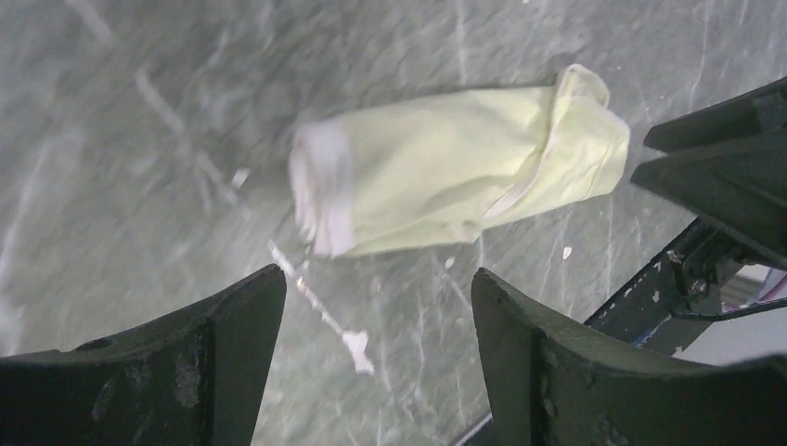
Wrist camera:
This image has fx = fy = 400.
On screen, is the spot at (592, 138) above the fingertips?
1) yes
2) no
1
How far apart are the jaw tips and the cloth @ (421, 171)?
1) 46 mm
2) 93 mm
2
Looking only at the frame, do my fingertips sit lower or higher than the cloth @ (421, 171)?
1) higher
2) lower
2
